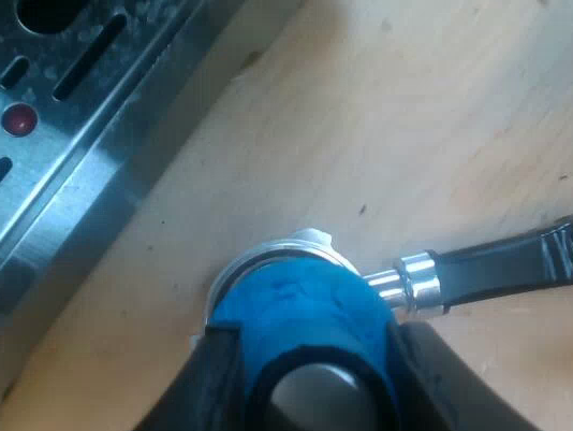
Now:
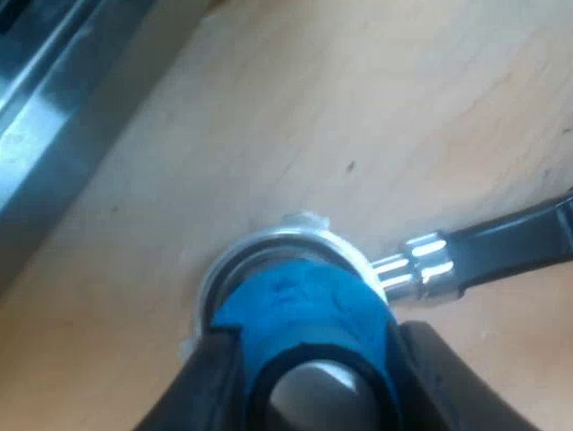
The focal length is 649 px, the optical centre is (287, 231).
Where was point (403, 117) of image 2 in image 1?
[412, 164]
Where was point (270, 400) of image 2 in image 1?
moved
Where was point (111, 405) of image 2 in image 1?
hidden
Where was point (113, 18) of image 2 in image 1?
[157, 85]
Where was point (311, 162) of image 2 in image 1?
[328, 205]
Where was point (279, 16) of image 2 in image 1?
[300, 75]
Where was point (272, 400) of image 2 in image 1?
moved
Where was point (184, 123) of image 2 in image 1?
[214, 169]
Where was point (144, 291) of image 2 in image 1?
[177, 320]
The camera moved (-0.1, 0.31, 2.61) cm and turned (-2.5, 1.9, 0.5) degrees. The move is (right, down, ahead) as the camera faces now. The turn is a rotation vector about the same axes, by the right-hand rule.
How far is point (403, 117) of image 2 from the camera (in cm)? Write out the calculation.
In image 1: (412, 164)
Lens distortion: small
Without the rotation = (412, 164) rotated by (2.5, -1.9, -0.5) degrees = (390, 135)
Disparity in y = 135 - 117 = 18 px
Pixels from centre = 135 - 231 = -96 px
Depth = (focal length · move down - pixels from centre · move ahead) / disparity = (649 · 0.31 - (-96) · 2.61) / 18 = (201.19 - (-250.56)) / 18 = 451.75 / 18 = 25.1 cm
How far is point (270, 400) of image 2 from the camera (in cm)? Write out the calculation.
In image 1: it moved, so can't triangulate
Depth by eye ≈ 10.7 cm
